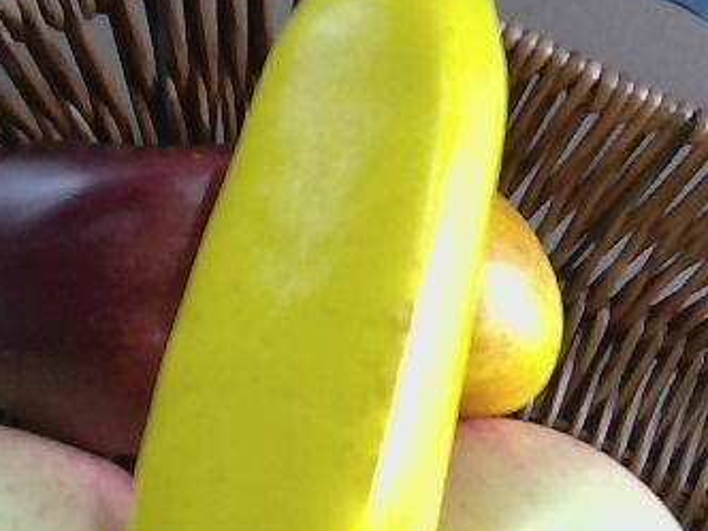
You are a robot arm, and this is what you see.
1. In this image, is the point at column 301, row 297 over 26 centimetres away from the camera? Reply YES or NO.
NO
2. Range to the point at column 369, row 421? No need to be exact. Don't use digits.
twelve centimetres
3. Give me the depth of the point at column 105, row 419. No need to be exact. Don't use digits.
sixteen centimetres
